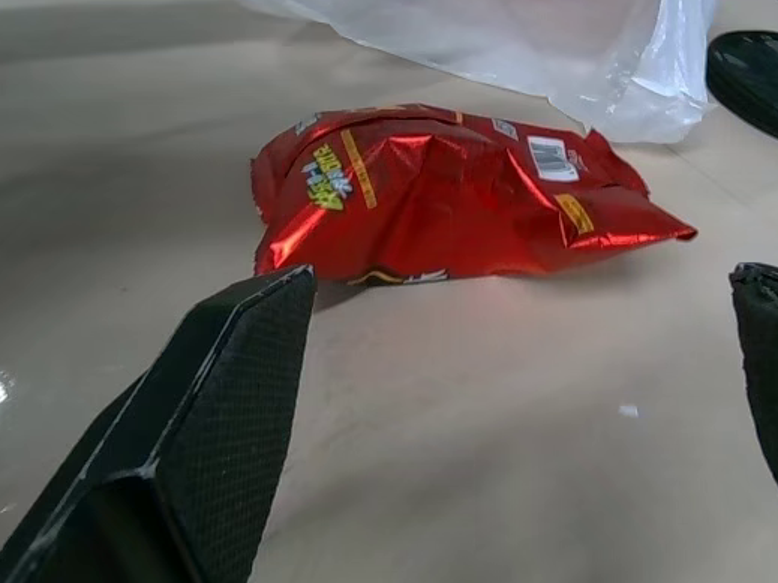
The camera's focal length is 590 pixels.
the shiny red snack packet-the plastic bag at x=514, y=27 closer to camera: the shiny red snack packet
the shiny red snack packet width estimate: 0.077 metres
